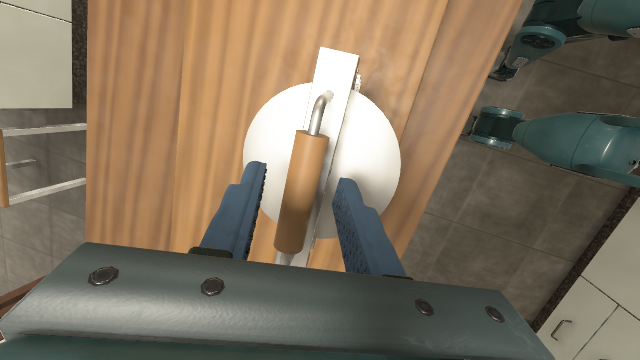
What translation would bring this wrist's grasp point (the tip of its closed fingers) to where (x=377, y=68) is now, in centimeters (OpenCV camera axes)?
(9.2, -16.0, 20.8)

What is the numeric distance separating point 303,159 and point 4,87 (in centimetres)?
159.8

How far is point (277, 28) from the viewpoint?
0.366 metres

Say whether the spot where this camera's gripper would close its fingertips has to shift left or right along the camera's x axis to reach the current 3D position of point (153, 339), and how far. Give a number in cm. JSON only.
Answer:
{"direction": "left", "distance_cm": 1.8}

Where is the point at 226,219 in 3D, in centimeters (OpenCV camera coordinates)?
(-3.4, 1.4, 9.3)

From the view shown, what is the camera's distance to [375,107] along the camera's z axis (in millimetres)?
187

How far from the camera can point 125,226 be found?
518 mm

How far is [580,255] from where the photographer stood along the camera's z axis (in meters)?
1.235

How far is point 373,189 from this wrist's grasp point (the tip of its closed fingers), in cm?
7.3

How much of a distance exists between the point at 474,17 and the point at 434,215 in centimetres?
110.0

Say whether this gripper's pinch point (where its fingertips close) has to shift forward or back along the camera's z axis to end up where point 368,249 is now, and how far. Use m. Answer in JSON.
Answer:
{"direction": "back", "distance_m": 0.053}

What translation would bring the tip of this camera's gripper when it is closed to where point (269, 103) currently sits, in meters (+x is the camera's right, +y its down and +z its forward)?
(-0.028, -0.062, 0.045)

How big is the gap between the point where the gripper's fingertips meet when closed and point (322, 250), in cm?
32.4

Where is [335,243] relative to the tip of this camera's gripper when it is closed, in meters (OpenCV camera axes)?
(0.038, 0.108, 0.292)

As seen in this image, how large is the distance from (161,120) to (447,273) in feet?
4.789

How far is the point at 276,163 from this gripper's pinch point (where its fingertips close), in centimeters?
6.3

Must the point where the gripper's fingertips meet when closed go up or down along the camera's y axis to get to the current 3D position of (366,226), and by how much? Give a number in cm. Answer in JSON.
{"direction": "down", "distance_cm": 1.8}

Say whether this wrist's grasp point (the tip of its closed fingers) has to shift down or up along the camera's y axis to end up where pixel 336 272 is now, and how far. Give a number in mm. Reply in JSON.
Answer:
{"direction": "down", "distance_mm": 21}

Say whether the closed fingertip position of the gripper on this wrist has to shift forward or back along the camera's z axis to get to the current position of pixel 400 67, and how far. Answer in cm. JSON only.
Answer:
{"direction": "forward", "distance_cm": 20.3}

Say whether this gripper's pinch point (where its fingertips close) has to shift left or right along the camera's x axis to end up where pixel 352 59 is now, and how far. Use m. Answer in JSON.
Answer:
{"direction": "right", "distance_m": 0.030}
